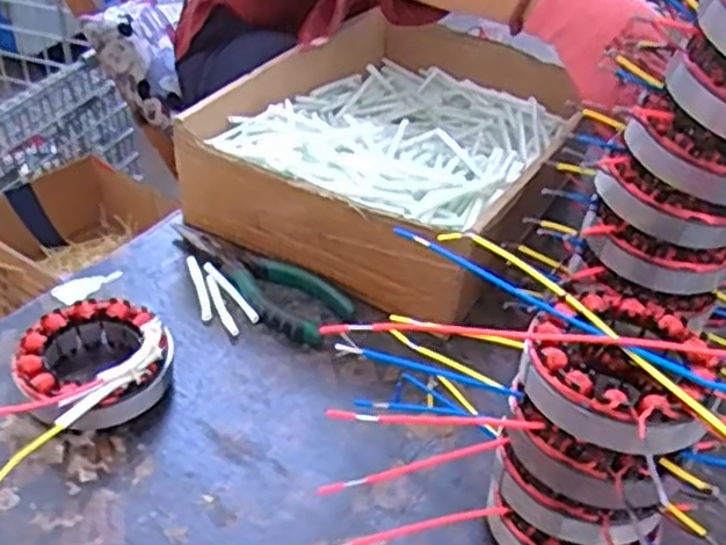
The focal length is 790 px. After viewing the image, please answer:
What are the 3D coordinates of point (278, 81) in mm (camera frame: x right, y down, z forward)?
(-69, -156, 649)

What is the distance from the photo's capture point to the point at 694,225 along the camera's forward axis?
0.418 metres

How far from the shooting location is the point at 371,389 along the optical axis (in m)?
0.501

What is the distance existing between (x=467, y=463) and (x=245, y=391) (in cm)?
14.1

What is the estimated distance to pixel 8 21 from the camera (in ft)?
4.518

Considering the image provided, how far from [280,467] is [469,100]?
0.426m

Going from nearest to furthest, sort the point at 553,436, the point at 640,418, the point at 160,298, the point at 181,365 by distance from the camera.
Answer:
the point at 640,418 → the point at 553,436 → the point at 181,365 → the point at 160,298

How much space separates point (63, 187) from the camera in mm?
1148

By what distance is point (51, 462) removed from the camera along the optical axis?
1.450 ft

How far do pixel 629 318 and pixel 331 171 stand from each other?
0.254m

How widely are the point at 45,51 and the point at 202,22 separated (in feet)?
1.781

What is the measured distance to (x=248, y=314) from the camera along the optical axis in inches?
21.28

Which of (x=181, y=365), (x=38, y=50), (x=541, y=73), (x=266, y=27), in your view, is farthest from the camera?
(x=38, y=50)

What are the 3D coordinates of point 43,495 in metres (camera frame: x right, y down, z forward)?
(-0.168, 0.118, 0.424)

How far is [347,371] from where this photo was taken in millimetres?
511

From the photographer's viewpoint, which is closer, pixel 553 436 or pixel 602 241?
pixel 553 436

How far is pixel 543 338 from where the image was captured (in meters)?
0.359

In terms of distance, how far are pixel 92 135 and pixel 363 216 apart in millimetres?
939

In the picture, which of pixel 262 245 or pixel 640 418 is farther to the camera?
pixel 262 245

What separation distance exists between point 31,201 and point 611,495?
39.50 inches

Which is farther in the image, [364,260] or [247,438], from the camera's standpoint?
[364,260]

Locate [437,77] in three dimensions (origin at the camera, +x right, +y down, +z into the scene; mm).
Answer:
(72, -187, 757)

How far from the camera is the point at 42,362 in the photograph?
454 millimetres
